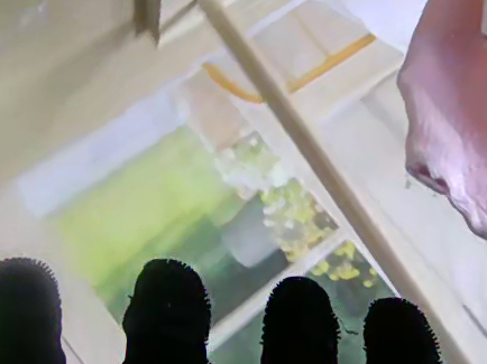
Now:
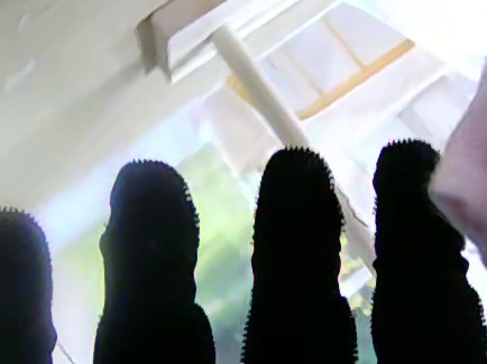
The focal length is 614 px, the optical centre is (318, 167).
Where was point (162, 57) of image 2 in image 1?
[152, 18]
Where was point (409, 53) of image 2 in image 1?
[370, 45]
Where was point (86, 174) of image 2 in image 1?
[72, 144]
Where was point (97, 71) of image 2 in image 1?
[95, 24]
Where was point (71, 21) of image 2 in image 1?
out of view
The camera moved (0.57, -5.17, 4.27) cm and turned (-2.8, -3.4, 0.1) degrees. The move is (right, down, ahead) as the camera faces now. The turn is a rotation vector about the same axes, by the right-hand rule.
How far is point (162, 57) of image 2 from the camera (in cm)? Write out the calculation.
Match in image 1: (152, 18)
Lens distortion: small
Without the rotation = (152, 18) rotated by (2.8, 3.4, -0.1) degrees = (188, -12)
Disparity in y = -12 - 57 = -69 px
Pixels from centre = -12 - 167 = -179 px
Depth = (focal length * move down - pixels from centre * move ahead) / disparity = (614 * (-5.17) - (-179) * 4.27) / (-69) = (-3174.38 - (-764.33)) / (-69) = -2410.05 / (-69) = 34.9 cm
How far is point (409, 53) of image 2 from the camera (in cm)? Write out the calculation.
Match in image 1: (370, 45)
Lens distortion: small
Without the rotation = (370, 45) rotated by (2.8, 3.4, -0.1) degrees = (407, 12)
Disparity in y = 12 - 53 = -41 px
Pixels from centre = 12 - 167 = -155 px
Depth = (focal length * move down - pixels from centre * move ahead) / disparity = (614 * (-5.17) - (-155) * 4.27) / (-41) = (-3174.38 - (-661.85)) / (-41) = -2512.53 / (-41) = 61.3 cm
